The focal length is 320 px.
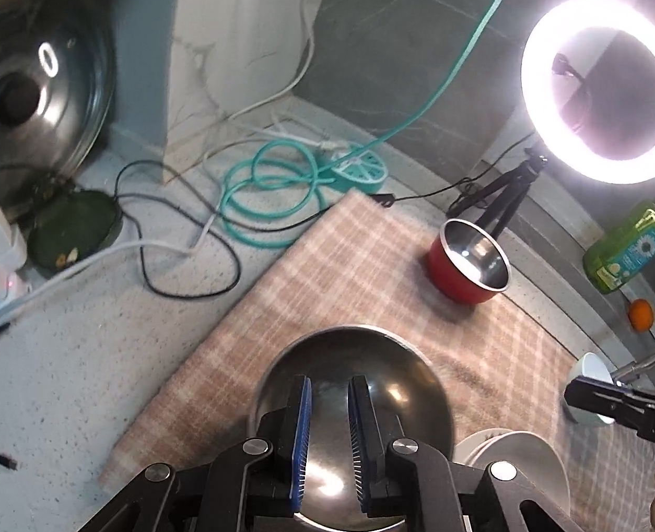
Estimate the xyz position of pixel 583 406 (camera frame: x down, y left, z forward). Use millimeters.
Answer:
(88, -171, 148)

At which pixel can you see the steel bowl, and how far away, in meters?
[388,387], 0.231 meters

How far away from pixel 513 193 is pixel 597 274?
0.266 metres

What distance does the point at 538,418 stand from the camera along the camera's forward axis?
304 millimetres

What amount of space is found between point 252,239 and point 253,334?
14.1 cm

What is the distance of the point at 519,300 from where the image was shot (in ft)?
1.581

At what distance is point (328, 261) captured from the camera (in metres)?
0.350

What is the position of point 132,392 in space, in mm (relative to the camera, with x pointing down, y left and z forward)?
(108, 176, 233)

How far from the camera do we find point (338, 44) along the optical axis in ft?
1.503

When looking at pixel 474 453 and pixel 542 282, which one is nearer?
pixel 474 453

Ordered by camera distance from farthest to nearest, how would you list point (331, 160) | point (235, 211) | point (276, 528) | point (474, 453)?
point (331, 160), point (235, 211), point (474, 453), point (276, 528)

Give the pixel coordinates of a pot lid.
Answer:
(12,95)

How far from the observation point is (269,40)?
1.303ft

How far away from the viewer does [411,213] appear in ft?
1.678

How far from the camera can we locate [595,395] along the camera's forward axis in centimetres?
14.0

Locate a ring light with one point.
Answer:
(606, 90)

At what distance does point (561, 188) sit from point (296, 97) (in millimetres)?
551

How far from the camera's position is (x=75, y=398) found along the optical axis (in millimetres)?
209

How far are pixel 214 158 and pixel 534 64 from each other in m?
0.456

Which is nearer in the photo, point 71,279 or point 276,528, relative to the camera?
point 276,528
